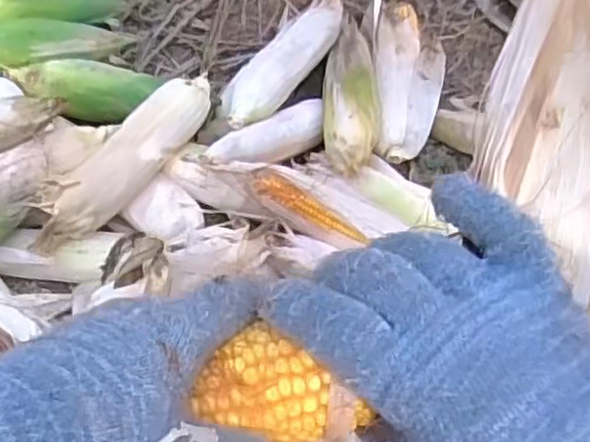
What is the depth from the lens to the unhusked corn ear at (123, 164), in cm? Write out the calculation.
Edges: (35, 250), (210, 83)
Actual size across the view ≈ 27.4 cm
Size in pixels = √((210 - 35)² + (250 - 83)²) = 242 px
Focal length ≈ 700 px
Depth = focal length × actual size / size in pixels = 700 × 27.4 / 242 = 79.3 cm
